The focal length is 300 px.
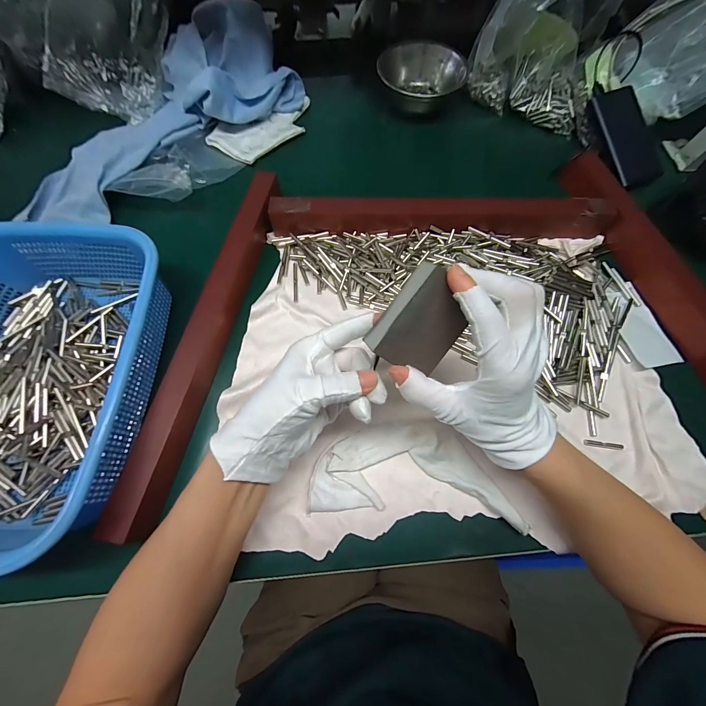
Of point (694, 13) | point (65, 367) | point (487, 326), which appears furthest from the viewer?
point (694, 13)

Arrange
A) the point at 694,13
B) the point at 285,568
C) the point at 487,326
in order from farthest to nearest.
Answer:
the point at 694,13 > the point at 285,568 > the point at 487,326

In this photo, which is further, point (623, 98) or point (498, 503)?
point (623, 98)

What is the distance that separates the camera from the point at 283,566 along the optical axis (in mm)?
252

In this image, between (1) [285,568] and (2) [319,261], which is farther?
(2) [319,261]

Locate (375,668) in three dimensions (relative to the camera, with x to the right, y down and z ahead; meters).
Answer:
(0.018, 0.254, 0.245)

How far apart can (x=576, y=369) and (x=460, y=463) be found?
0.159 metres

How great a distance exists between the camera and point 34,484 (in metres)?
0.268

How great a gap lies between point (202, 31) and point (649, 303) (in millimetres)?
663

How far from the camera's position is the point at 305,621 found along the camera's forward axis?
1.146 feet

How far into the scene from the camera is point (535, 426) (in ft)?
0.699

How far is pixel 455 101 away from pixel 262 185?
13.98 inches

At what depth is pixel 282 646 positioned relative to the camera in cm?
33.0

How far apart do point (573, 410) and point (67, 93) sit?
750 mm

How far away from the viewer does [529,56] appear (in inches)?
16.62

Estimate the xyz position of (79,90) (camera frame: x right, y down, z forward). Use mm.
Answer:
(-371, -357, 412)

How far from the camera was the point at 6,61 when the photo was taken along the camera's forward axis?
43.1 centimetres

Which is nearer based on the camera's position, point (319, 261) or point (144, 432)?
point (144, 432)

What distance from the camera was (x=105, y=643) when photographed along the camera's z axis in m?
0.197

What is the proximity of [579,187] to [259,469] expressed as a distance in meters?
0.499

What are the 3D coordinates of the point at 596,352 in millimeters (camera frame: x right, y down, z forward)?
(252, -1, 314)

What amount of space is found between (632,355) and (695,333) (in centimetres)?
6.9

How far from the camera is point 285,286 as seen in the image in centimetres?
35.5
